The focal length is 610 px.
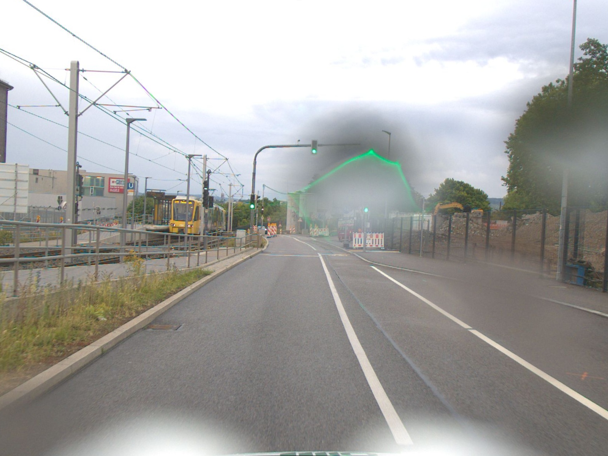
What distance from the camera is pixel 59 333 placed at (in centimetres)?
710

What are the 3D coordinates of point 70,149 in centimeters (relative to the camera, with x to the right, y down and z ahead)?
(-912, -293, 2382)

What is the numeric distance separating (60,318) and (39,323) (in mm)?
526

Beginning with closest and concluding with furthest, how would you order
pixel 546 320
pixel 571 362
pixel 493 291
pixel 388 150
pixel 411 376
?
1. pixel 411 376
2. pixel 571 362
3. pixel 546 320
4. pixel 493 291
5. pixel 388 150

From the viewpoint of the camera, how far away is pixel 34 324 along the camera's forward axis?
720 centimetres

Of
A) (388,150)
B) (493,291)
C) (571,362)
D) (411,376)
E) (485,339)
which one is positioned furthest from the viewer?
(388,150)

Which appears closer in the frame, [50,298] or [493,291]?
[50,298]

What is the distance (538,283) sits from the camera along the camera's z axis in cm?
1683

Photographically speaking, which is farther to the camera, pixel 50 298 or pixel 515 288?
pixel 515 288

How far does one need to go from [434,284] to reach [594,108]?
47.7 meters

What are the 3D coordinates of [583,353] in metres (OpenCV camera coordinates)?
(3.47, 1.48, 7.65)

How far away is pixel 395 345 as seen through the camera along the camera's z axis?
788 centimetres

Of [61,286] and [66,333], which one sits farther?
[61,286]

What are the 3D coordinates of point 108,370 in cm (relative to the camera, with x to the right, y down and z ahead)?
(-203, 141, 634)

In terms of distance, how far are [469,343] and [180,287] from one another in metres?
7.13

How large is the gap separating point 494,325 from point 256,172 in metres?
32.6

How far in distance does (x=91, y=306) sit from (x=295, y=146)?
33093 millimetres

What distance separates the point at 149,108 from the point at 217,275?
932cm

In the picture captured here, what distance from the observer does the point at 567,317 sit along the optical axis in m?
10.8

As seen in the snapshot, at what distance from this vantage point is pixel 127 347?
296 inches

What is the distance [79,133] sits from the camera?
957 inches

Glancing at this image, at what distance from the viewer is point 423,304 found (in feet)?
40.2

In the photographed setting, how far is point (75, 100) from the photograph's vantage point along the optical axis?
2372 cm
